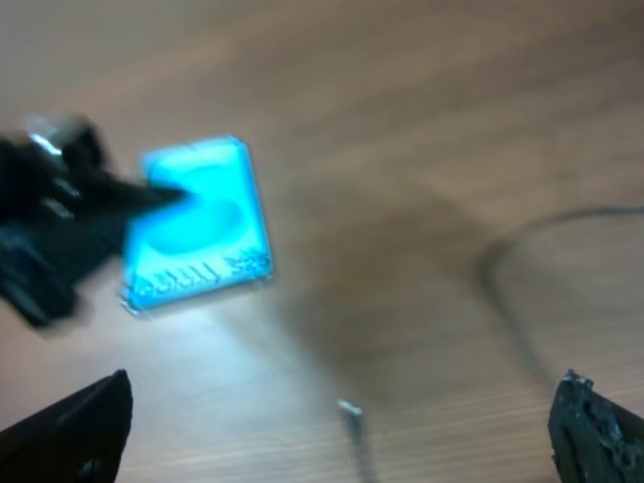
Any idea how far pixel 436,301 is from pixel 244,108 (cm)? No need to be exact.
34 centimeters
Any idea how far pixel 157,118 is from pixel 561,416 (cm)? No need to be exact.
61 centimeters
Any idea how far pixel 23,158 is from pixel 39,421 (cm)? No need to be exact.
21 centimeters
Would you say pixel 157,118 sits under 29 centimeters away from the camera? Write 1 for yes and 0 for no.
0
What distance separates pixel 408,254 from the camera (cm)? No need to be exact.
44 centimeters
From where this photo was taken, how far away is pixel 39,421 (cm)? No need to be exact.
7 centimeters
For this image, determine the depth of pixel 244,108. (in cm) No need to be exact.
55 centimeters
